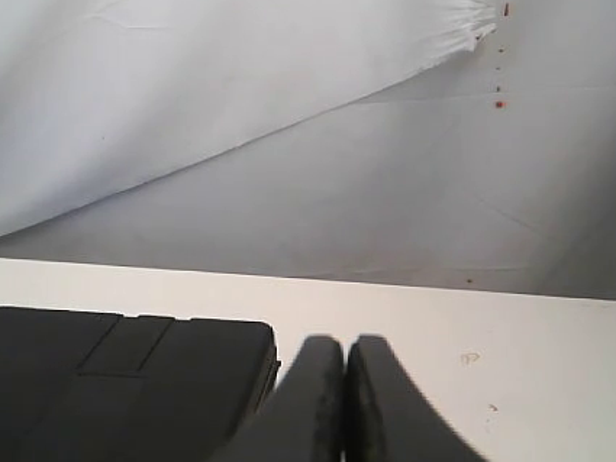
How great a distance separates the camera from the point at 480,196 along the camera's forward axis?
0.912 metres

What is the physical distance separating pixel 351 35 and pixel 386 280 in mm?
328

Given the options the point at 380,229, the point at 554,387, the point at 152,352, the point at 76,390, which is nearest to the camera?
the point at 76,390

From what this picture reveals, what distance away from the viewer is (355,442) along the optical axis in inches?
3.78

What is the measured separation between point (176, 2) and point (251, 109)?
0.152 metres

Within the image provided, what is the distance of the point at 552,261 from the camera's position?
0.936 m

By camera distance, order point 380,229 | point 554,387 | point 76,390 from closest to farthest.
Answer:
point 76,390 → point 554,387 → point 380,229

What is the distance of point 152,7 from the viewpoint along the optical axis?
0.854 metres

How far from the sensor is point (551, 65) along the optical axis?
2.780ft

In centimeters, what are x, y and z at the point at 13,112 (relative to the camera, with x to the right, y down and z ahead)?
(-36.6, -14.9, 91.1)

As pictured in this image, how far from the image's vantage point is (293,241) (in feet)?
3.150

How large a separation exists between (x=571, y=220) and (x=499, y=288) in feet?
0.428

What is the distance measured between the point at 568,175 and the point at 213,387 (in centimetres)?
61.5

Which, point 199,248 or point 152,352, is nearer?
point 152,352

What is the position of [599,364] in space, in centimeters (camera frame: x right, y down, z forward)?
(23.5, 10.7, 57.1)

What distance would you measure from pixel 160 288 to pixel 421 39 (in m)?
0.420

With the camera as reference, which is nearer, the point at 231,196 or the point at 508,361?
the point at 508,361

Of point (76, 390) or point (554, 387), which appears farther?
point (554, 387)

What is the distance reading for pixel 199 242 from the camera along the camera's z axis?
975 millimetres

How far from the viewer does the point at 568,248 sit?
928 millimetres

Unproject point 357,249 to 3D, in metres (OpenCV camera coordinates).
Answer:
(0.066, 0.025, 0.956)

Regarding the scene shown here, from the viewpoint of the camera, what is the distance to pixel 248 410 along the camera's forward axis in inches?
16.92

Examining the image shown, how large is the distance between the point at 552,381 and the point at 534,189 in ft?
1.332
